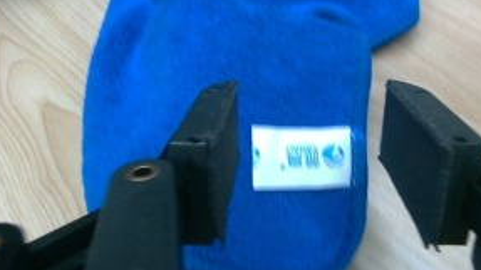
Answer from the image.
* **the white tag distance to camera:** 12.5 centimeters.
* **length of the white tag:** 3.4 centimeters.
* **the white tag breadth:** 2.0 centimeters.
